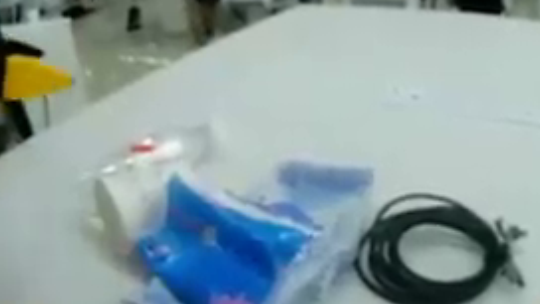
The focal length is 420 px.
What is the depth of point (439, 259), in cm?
30.0
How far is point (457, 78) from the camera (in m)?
0.611
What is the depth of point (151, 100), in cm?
67.2
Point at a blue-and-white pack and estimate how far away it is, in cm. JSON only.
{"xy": [235, 263], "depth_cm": 28.2}
